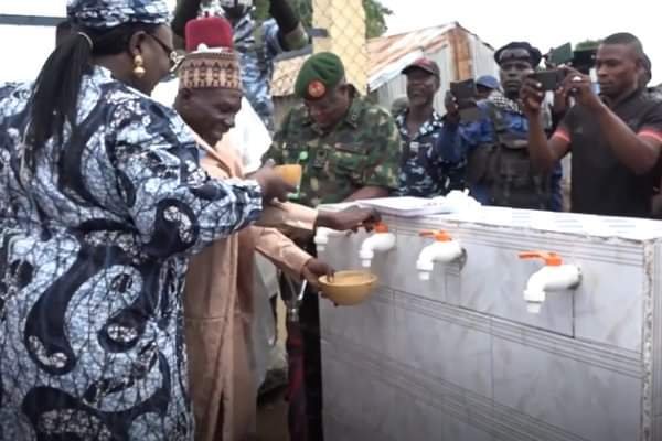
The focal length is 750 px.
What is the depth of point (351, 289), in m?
2.18
